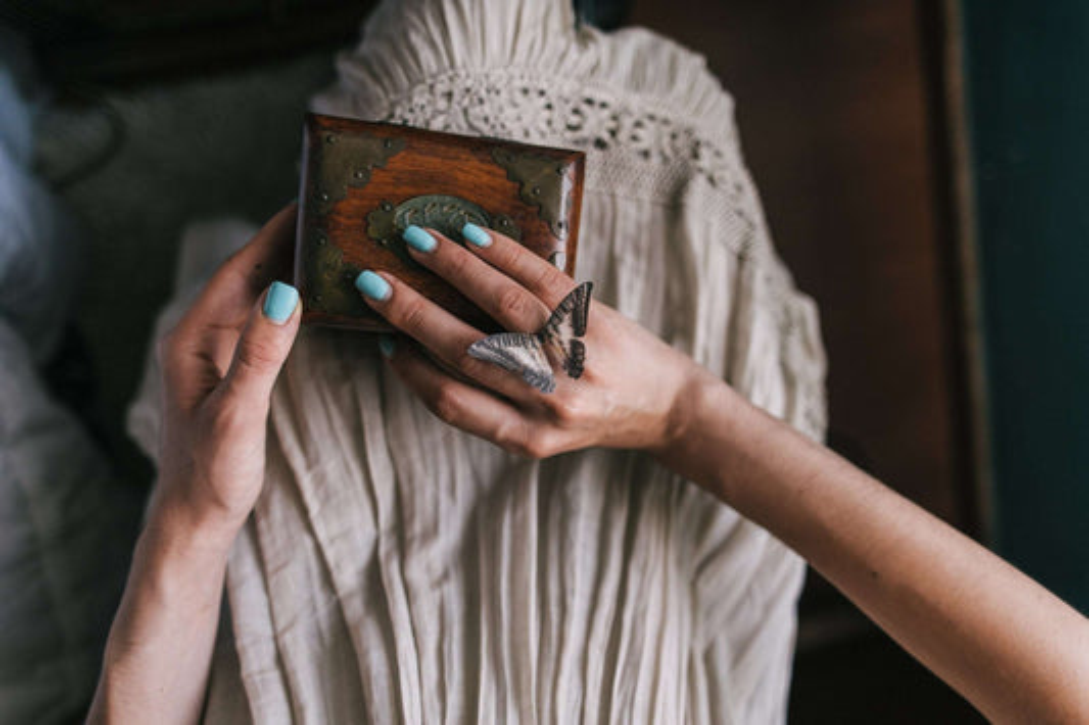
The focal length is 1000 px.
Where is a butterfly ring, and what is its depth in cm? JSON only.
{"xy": [544, 342], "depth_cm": 46.3}
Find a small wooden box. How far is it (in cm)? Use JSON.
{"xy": [419, 195], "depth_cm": 49.0}
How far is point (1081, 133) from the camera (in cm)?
70.6
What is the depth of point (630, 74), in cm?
59.4
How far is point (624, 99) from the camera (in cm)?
58.0
